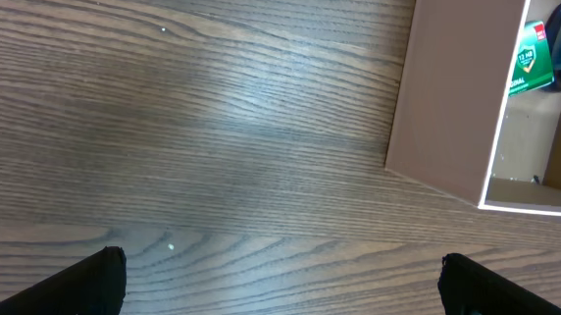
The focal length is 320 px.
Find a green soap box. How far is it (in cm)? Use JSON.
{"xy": [534, 76], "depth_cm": 26.4}
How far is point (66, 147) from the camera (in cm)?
21.7
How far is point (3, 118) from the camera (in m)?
0.206
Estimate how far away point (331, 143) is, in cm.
26.3
